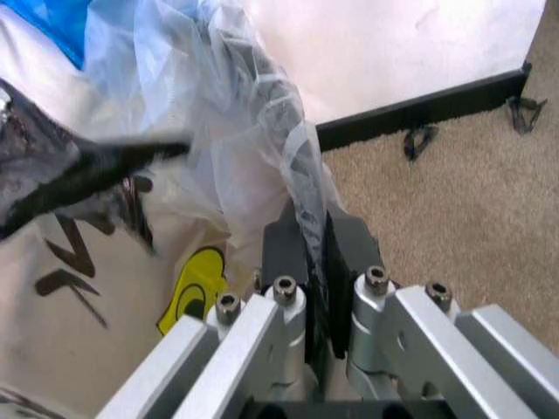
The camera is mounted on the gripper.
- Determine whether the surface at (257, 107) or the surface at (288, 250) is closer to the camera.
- The closer one is the surface at (288, 250).
